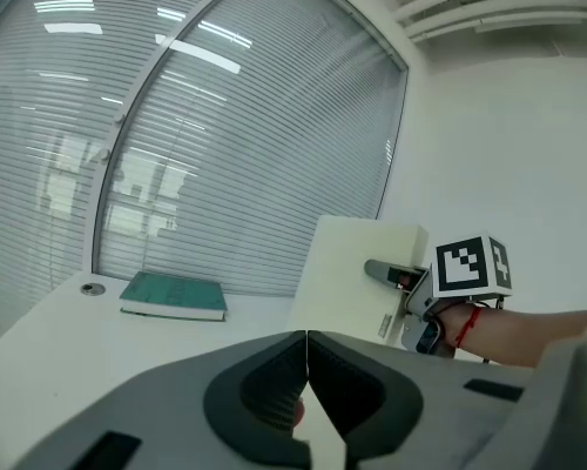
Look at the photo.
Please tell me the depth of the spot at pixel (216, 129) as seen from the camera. Roughly 50.2 cm.
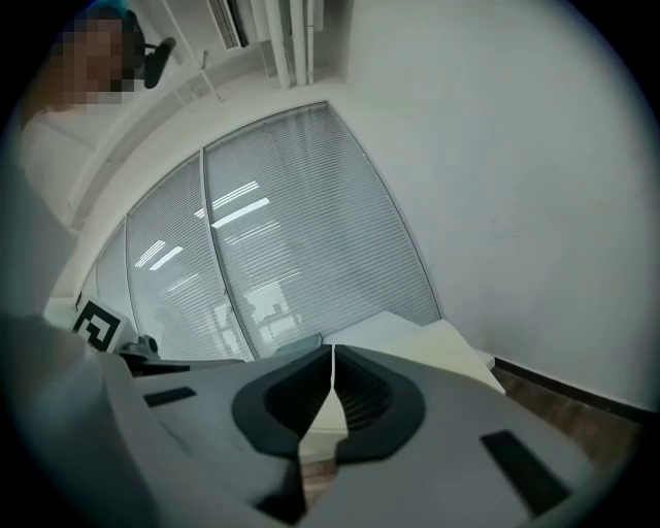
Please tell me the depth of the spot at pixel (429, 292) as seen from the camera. Roughly 81.2 cm.
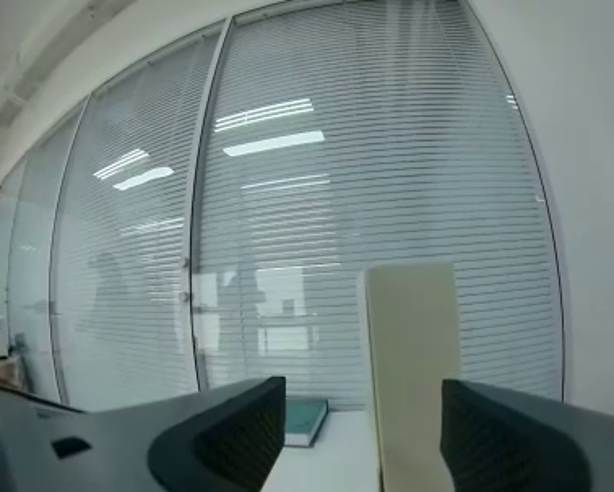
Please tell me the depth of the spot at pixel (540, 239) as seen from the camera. Roughly 49.5 cm.
